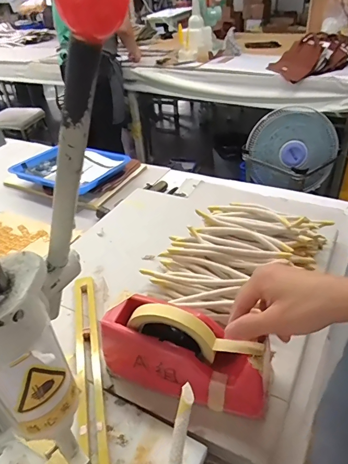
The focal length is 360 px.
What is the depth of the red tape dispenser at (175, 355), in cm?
42.6
